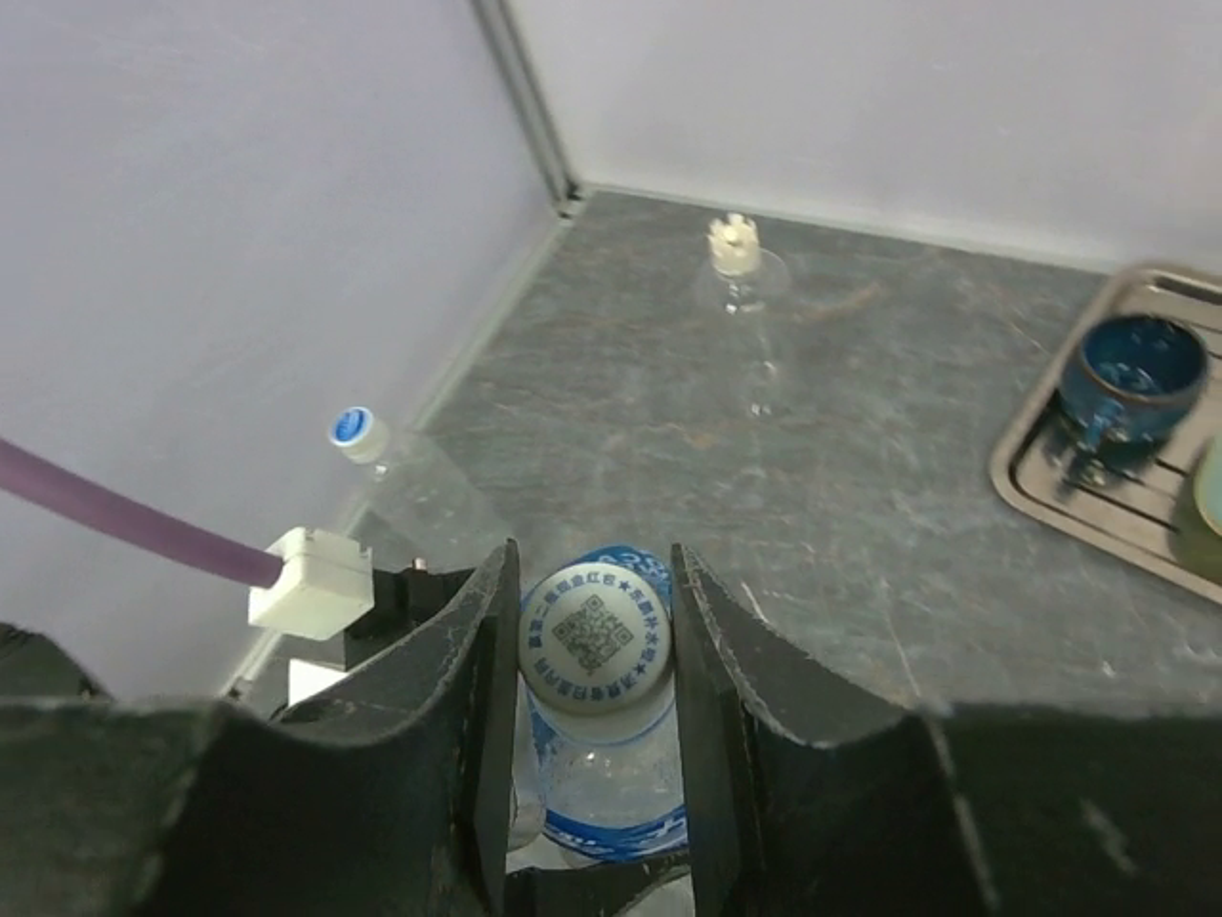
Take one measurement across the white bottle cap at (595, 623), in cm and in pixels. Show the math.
True size ~ 2.9 cm
Opposite edges: (595, 562), (595, 730)
Apparent size = 730 - 562 = 168 px
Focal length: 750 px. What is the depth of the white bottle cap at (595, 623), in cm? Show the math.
Distance = focal length * true size / apparent size = 750 * 2.9 / 168 = 12.9 cm
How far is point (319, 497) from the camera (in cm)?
74.3
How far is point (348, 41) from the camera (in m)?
0.620
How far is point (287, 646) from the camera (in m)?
0.656
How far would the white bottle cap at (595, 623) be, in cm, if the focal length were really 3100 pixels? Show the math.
Distance = focal length * true size / apparent size = 3100 * 2.9 / 168 = 53.5 cm
